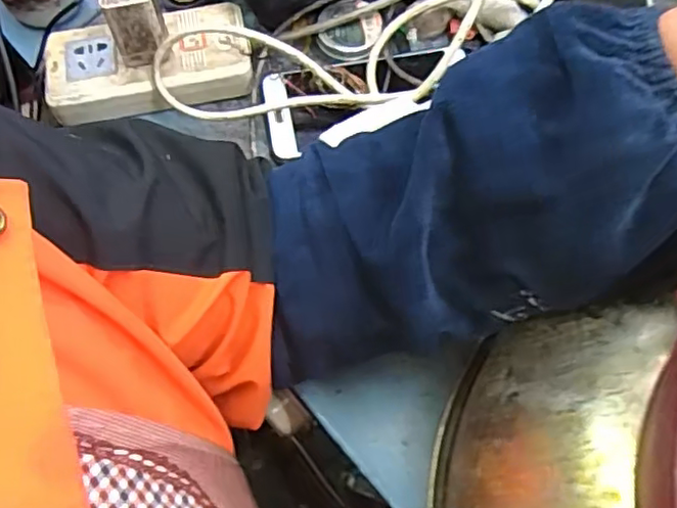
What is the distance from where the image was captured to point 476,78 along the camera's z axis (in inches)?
10.06

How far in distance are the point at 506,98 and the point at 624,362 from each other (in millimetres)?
114

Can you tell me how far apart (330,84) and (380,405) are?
215 mm

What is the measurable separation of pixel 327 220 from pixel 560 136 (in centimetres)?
10.7

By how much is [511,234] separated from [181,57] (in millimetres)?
293

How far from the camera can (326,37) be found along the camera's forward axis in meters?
0.473

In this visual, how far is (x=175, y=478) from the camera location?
247mm

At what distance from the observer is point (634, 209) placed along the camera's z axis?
230mm

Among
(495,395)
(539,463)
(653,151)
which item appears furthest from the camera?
(495,395)

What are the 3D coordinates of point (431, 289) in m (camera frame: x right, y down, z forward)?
(0.039, 0.015, 0.286)

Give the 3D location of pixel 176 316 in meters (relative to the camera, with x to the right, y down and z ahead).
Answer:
(-0.070, 0.027, 0.272)

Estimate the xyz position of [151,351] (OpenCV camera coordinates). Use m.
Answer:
(-0.076, 0.039, 0.257)

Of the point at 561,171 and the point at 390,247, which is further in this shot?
the point at 390,247

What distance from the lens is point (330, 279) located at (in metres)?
0.292

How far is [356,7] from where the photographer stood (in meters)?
0.477

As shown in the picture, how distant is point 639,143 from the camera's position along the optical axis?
0.218 meters

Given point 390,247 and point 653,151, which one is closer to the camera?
point 653,151

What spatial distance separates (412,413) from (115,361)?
0.208m

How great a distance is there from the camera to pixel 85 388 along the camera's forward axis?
0.714ft

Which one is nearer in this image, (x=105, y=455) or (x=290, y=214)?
(x=105, y=455)

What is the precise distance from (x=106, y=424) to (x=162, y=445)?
0.098 feet

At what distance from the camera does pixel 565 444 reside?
264 mm

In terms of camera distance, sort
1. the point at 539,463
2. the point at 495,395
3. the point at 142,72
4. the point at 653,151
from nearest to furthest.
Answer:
the point at 653,151 → the point at 539,463 → the point at 495,395 → the point at 142,72
